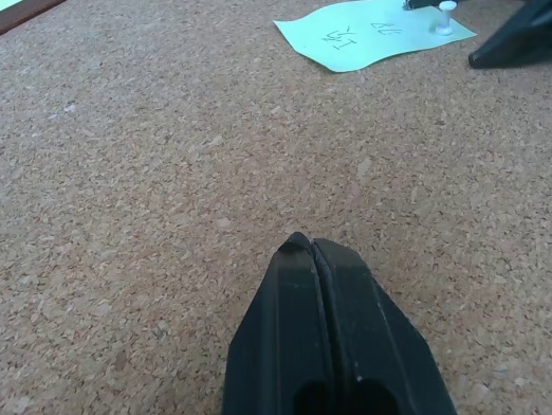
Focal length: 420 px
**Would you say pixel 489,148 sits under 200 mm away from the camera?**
yes

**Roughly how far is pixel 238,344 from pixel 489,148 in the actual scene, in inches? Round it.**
4

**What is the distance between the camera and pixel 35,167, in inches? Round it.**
5

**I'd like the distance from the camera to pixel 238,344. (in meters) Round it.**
0.07

